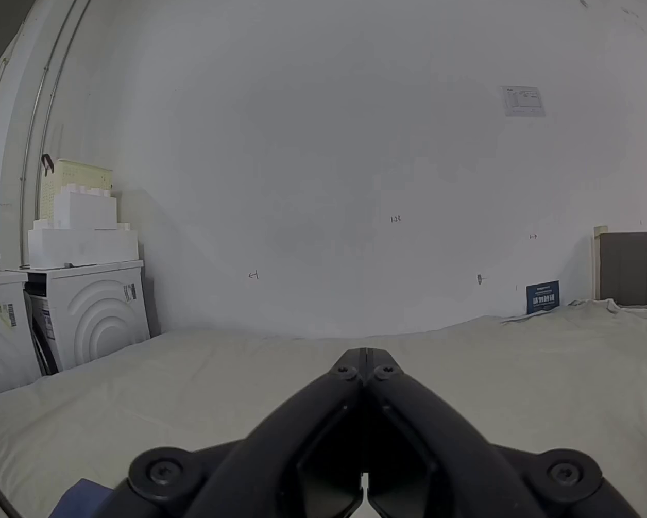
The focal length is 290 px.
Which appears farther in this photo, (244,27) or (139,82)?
(139,82)

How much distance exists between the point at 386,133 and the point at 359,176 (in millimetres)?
222

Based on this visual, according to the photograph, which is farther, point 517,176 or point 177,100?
point 177,100

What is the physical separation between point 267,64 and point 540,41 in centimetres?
144.5

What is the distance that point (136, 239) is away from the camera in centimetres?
136.2

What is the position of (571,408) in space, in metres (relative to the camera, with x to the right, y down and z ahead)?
(0.478, 0.327, 0.398)

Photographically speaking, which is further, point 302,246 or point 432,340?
point 302,246

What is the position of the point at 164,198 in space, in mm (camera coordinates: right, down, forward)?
(-859, -297, 1404)

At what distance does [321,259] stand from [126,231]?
3.301ft

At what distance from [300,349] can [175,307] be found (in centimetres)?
78.5

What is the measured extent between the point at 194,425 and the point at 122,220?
1.412 m

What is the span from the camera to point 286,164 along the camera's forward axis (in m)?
1.245

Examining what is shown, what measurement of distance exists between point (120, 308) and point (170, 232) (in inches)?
18.49

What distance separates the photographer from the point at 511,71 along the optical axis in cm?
98.4

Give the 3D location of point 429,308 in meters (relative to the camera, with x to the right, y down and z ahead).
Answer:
(0.437, 0.215, 1.162)

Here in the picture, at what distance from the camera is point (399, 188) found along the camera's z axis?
115.2 cm

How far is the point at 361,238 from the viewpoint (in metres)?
1.200

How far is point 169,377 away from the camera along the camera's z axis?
0.800 m

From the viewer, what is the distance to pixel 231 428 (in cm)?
56.0

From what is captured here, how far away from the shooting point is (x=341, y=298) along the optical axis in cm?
123.5

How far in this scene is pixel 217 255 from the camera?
134.9 centimetres
